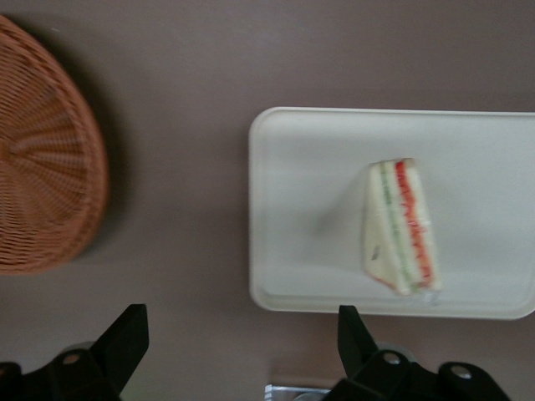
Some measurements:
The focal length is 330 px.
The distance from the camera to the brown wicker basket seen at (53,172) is 37.8 cm.
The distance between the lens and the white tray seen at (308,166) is 37.4 cm.
